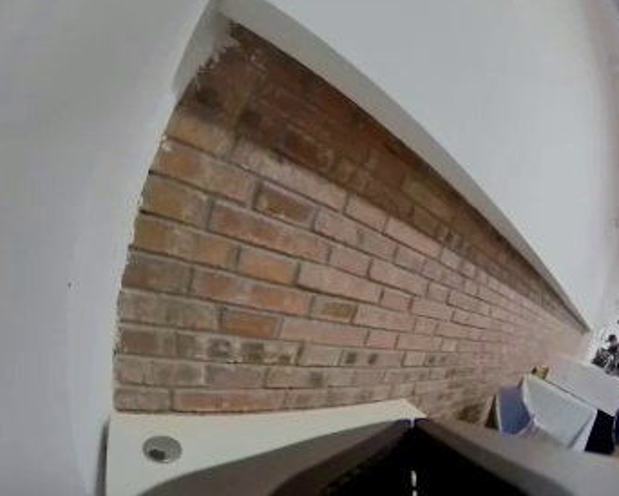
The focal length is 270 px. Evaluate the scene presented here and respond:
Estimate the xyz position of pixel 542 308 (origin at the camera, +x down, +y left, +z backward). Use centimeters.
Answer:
(36.9, -151.5, -133.0)

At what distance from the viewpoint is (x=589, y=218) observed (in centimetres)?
113.9

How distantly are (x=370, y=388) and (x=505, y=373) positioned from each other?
3.856ft

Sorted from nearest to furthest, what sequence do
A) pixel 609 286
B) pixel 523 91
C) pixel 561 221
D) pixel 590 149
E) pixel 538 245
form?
1. pixel 523 91
2. pixel 538 245
3. pixel 561 221
4. pixel 590 149
5. pixel 609 286

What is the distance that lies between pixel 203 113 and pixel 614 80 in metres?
2.544

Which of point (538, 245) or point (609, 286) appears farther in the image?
point (609, 286)

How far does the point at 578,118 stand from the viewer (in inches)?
31.68

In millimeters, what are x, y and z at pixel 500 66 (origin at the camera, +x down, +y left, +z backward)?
(-472, -418, -506)

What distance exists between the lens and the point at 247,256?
520mm

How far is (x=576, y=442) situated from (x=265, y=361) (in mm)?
2039

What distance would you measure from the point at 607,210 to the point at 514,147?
2190 millimetres

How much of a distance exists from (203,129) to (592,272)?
2843mm

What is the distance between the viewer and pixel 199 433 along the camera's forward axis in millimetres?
459

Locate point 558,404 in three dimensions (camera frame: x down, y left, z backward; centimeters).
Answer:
(104.9, -161.9, -112.1)

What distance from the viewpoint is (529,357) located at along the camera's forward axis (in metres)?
1.405

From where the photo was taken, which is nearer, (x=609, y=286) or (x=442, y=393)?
(x=442, y=393)

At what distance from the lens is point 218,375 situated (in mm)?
522

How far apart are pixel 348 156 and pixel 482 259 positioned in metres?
0.661

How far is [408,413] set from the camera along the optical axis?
0.703 metres

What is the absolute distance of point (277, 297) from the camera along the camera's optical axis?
1.826 ft

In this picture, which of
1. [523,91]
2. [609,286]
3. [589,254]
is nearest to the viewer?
[523,91]

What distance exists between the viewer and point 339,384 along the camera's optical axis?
659 mm

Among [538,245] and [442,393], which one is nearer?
[538,245]
